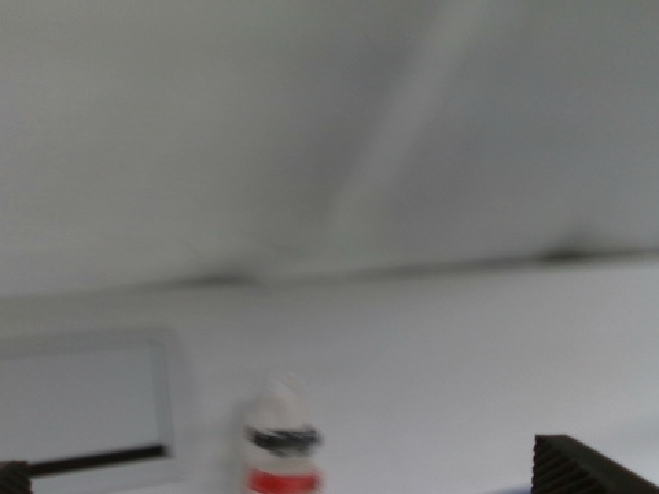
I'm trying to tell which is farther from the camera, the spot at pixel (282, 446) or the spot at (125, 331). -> the spot at (125, 331)
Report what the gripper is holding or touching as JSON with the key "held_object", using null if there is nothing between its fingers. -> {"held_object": null}
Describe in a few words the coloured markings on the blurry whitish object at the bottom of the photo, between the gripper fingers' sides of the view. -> a black band above a red band
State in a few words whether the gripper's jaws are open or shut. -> open, wide apart
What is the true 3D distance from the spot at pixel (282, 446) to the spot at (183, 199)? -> approximately 7.3 inches
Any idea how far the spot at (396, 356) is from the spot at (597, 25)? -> approximately 10.9 inches
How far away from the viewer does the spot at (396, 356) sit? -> approximately 18.8 inches
